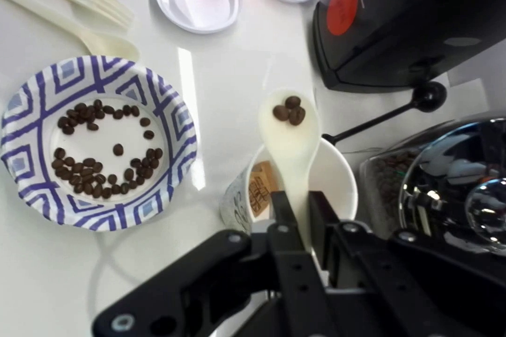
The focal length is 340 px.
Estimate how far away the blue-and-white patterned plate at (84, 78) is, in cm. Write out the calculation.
True size ≈ 14.1 cm
Opposite edges: (98, 56), (98, 230)
Apparent size = 230 − 56 = 174 px
Depth = focal length × true size ÷ apparent size = 340 × 14.1 ÷ 174 = 27.6 cm
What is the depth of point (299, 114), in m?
0.190
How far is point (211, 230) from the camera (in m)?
0.332
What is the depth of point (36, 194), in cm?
25.1
